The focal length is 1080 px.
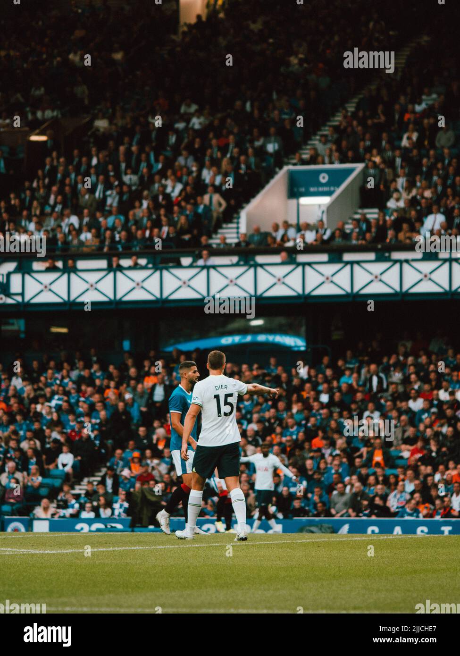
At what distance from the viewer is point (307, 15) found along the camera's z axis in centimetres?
3822

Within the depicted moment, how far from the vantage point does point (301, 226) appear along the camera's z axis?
96.8 ft

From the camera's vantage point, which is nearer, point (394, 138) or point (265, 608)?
point (265, 608)

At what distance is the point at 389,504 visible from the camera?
2162 cm

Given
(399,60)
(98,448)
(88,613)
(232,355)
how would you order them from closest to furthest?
(88,613)
(98,448)
(232,355)
(399,60)

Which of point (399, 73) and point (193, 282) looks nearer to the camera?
point (193, 282)

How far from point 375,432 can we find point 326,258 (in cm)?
573

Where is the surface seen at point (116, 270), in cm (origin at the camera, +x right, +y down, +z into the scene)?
(-315, -160, 3000)

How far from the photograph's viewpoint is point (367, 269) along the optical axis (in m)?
28.1

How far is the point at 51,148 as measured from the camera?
36281 millimetres

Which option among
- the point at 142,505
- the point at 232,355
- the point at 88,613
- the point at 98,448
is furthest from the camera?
the point at 232,355

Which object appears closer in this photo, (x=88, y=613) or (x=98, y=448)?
(x=88, y=613)

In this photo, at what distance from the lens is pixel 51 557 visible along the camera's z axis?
11984 millimetres

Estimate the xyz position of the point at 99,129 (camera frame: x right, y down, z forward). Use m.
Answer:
(-4.41, -6.72, 36.69)

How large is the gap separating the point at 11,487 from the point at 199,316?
9.47m

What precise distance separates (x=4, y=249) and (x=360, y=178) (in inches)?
405

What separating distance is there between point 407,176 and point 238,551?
18.8 meters

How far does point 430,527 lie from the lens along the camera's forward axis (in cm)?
1970

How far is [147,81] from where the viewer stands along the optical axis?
37781mm

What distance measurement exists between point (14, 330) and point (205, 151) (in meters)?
8.11

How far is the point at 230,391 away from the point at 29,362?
69.6 ft

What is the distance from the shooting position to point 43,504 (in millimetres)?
24094

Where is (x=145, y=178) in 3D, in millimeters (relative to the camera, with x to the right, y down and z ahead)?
(-2539, -4503, 32562)
